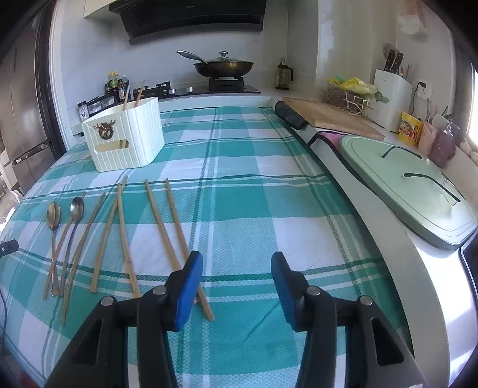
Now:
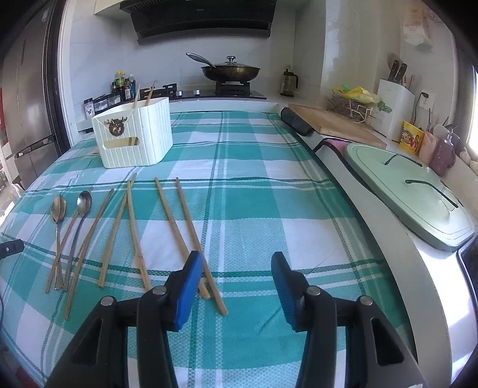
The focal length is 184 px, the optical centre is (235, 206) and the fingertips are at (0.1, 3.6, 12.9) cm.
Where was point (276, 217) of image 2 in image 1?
[266, 217]
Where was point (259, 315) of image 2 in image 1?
[245, 320]
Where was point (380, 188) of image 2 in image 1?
[376, 182]
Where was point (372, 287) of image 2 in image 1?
[369, 289]
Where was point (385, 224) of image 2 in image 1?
[382, 221]
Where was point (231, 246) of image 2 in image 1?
[219, 248]
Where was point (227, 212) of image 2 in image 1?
[216, 212]
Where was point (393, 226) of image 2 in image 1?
[390, 222]
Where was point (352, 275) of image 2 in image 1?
[347, 277]
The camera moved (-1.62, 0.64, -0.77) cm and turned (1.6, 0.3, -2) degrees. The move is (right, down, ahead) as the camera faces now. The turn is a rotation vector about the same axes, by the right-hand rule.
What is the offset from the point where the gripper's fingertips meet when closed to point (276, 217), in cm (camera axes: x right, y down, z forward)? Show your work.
Match in image 1: (266, 217)
Lens distortion: small
Without the rotation = (266, 217) rotated by (-1.6, -0.3, 2) degrees = (265, 223)
Disparity in x = 265 - 276 = -11 px
Pixels from centre = 265 - 235 = 30 px
Depth = (focal length * move right - pixels from centre * move ahead) / disparity = (184 * (-1.62) - 30 * (-0.77)) / (-11) = (-298.08 - (-23.1)) / (-11) = -274.98 / (-11) = 25.0 cm
Right of the camera = (x - centre x) * depth / focal length = (276 - 235) * 25.0 / 184 = 5.6 cm
Down from the camera = (y - centre y) * depth / focal length = (217 - 206) * 25.0 / 184 = 1.5 cm
Offset = (right, down, depth) - fingertips = (5.6, 1.5, 25.0) - (0.1, 3.6, 12.9) = (5.5, -2.1, 12.1) cm
Between the fingers? no
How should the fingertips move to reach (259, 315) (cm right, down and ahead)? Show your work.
Match in image 1: (245, 320)
Lens distortion: too large to triangulate
Estimated depth ~ 14.5 cm
Right of the camera ~ 2.2 cm
Down from the camera ~ 9.9 cm
Offset = (right, down, depth) - fingertips = (2.2, 9.9, 14.5) - (0.1, 3.6, 12.9) = (2.1, 6.3, 1.6) cm
Between the fingers? no
